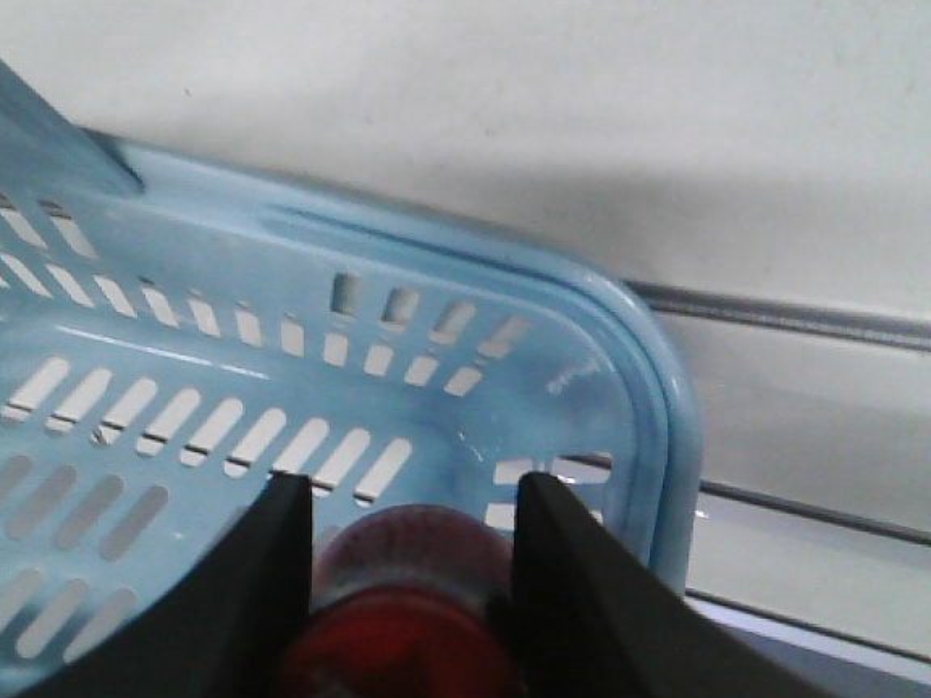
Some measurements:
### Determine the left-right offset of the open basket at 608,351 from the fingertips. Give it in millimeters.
Should be 42 mm to the right.

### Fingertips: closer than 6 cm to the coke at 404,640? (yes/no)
Yes.

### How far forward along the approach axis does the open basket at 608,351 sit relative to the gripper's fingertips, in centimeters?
5.5 cm.

